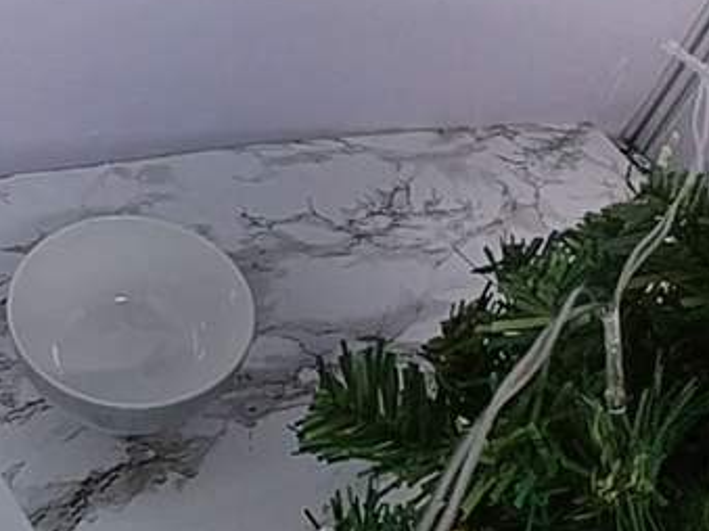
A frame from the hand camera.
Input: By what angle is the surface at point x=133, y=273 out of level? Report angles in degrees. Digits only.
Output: 52
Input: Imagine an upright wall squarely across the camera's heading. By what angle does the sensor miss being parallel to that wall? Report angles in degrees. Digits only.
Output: 43
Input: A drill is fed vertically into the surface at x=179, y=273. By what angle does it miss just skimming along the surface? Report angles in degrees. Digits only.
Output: 36
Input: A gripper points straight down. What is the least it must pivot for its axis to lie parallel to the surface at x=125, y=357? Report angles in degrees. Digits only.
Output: 76
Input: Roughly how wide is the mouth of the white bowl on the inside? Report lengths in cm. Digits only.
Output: 11
